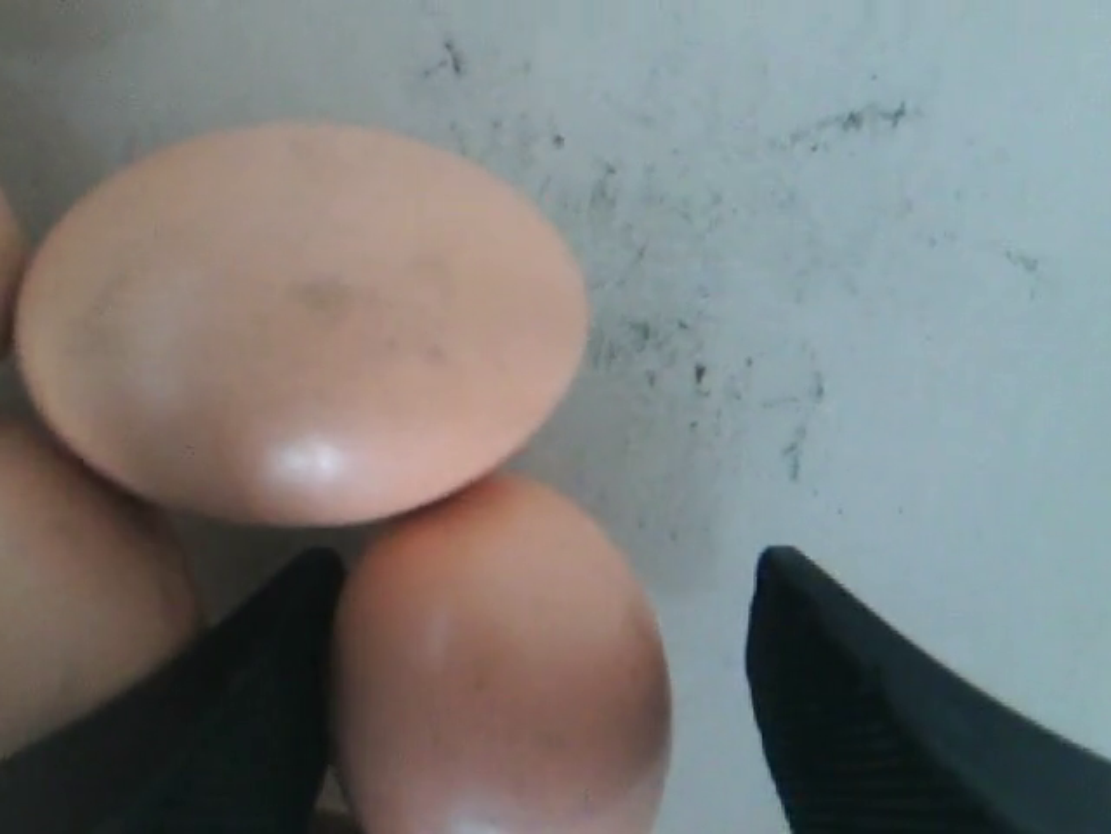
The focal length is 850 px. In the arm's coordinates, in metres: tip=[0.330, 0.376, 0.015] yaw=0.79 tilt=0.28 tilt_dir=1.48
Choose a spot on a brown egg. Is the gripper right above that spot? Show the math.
Brown egg: at (506, 668)
Spot straight below the gripper: (549, 608)
Error right in the picture: about -0.012 m
Error up in the picture: about 0.009 m, ignoring height (the point only appears below the landing spot because of the viewpoint)
Picture right, in the arm's axes = (cos(yaw), sin(yaw)) = (cos(0.79), sin(0.79)) = (0.704, 0.710)
Picture up, in the arm's axes = (-sin(yaw), cos(yaw)) = (-0.710, 0.704)
Move = error right * picture right + error up * picture up = -0.012 * (0.704, 0.710) + 0.009 * (-0.710, 0.704) = (-0.015, -0.002) m
Goal = tip + move = (0.330, 0.376) + (-0.015, -0.002) = (0.315, 0.374) m
Length of the move = sqrt((-0.015)^2 + (-0.002)^2) = 0.015 m
Lined up (within 0.02 m)? 0.015 < 0.02, so yes
